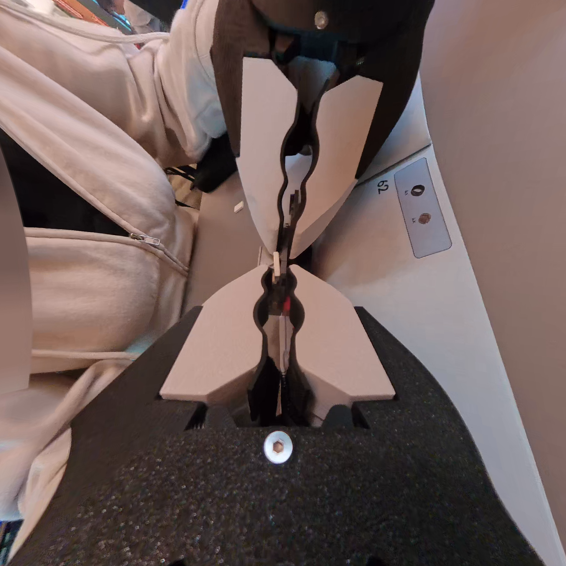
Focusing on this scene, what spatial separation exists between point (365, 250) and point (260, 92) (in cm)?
10.0

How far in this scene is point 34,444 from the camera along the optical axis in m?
0.189

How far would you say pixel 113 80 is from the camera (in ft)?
0.882

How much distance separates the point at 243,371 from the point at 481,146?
149mm

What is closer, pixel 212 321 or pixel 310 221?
pixel 212 321

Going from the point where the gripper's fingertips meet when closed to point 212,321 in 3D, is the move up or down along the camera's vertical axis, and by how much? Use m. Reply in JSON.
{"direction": "down", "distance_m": 0.023}

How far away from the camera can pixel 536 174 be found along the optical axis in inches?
3.88

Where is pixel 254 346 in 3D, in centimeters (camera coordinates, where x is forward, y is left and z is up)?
(7.8, 0.9, -2.1)

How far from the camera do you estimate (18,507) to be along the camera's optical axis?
0.188 metres

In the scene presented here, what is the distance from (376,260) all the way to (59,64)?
372 millimetres

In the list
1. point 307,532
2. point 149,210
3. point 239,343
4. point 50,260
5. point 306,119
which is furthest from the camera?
point 149,210

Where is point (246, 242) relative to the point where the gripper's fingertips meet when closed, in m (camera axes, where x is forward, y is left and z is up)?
(0.113, 0.038, 0.036)

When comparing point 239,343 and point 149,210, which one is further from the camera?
point 149,210

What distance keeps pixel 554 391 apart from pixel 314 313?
0.087 meters

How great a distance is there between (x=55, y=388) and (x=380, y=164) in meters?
0.336

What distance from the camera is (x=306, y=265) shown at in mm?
172

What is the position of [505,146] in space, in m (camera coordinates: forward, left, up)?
(0.108, -0.101, 0.062)

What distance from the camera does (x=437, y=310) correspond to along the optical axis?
0.372 feet

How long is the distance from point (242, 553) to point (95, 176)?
30.2cm

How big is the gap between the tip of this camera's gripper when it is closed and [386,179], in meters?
0.088

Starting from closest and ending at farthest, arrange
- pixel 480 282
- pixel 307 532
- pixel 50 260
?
pixel 307 532 < pixel 480 282 < pixel 50 260

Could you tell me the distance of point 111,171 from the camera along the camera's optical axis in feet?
0.821

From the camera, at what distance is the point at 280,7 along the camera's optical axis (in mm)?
97

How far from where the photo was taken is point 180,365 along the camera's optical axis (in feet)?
0.233

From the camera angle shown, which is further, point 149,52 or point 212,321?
point 149,52

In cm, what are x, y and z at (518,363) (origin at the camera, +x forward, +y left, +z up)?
(9.0, -8.9, -3.0)

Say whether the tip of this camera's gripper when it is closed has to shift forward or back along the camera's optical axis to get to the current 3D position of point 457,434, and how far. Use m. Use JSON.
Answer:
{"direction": "back", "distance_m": 0.088}
